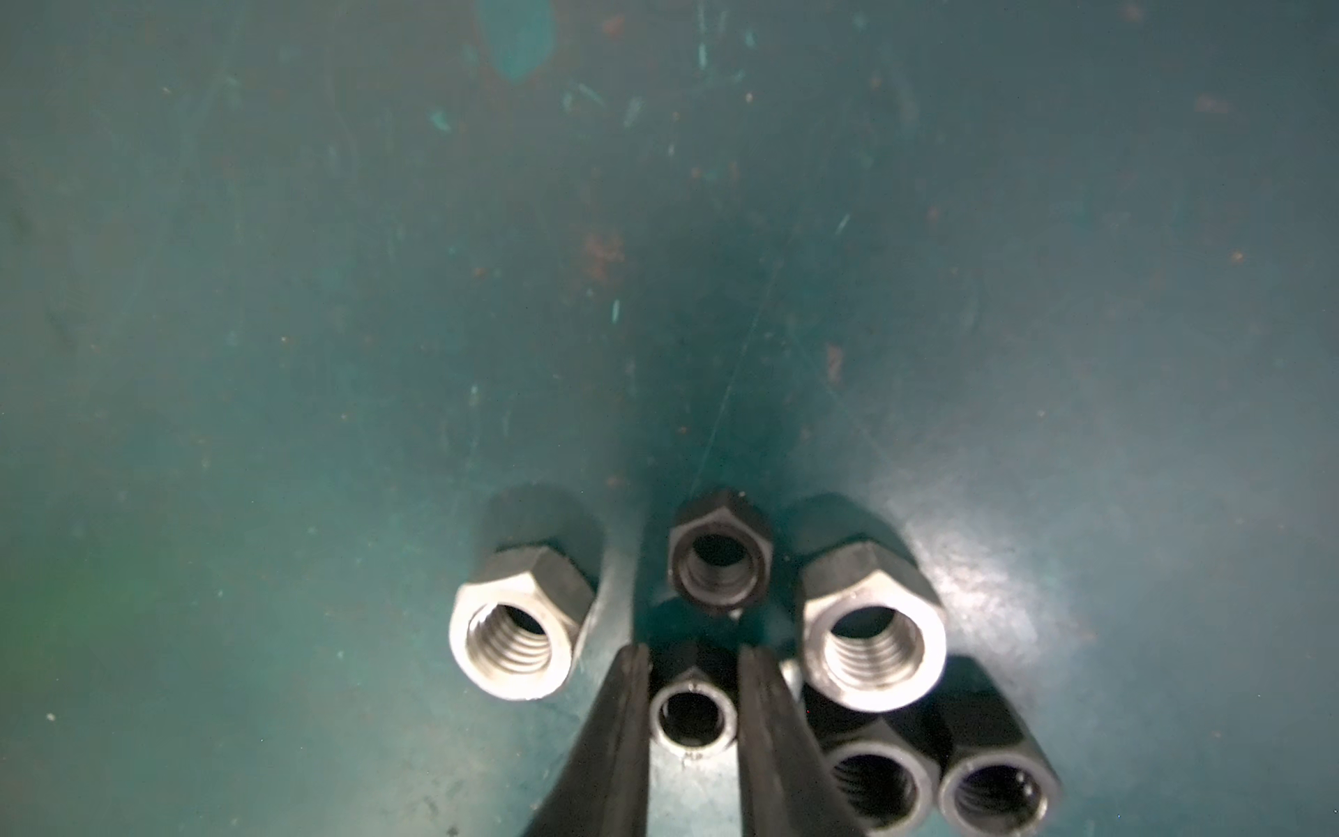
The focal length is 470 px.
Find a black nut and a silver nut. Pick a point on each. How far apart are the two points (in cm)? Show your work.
Black nut: pixel (722, 533), depth ≈ 8.0 cm
Silver nut: pixel (694, 675), depth ≈ 8.7 cm
Gap in the image plane ≈ 2.6 cm
Depth gap = 8.7 − 8.0 = 0.7 cm
Straight-line distance = √(gap in the image plane² + depth gap²) = √(2.6² + 0.7²) = 2.7 cm
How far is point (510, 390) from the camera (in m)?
0.090
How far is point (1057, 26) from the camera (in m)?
0.068
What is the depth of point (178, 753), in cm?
12.3
